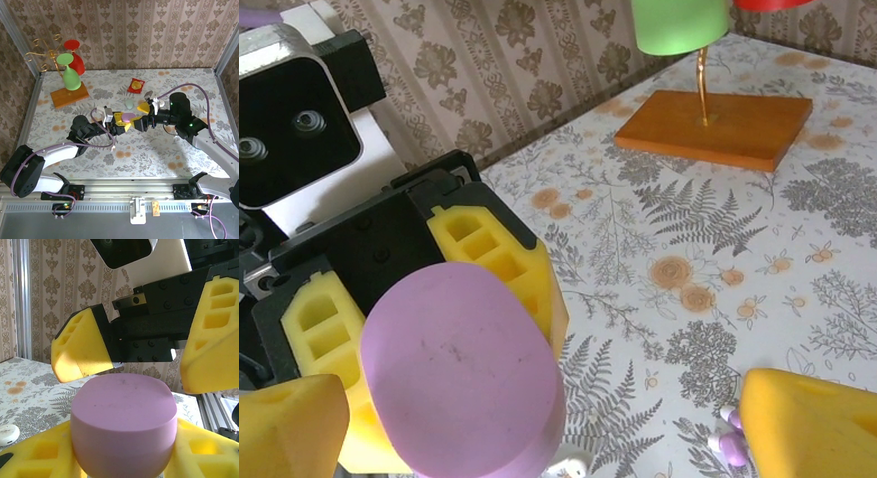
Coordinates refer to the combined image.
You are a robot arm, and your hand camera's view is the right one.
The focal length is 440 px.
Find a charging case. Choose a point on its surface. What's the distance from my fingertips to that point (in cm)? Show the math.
Where the fingertips would meet: at (543, 393), depth ≈ 9.3 cm
Charging case: at (463, 380), depth ≈ 9.3 cm
Ahead = object depth − fingertip depth = 9.3 − 9.3 = 0.0 cm
Right of the fingertips ≈ -1.7 cm
Down from the fingertips ≈ -0.3 cm
Total distance = √(ahead² + right² + down²) = √(0.0² + (-1.7)² + (-0.3)²) = 1.7 cm
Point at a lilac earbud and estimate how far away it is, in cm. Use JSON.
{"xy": [728, 444], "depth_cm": 30.0}
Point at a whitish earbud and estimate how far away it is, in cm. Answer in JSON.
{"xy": [567, 469], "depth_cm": 33.0}
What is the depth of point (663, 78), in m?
0.708
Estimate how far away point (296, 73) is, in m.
0.117
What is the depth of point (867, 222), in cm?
39.6
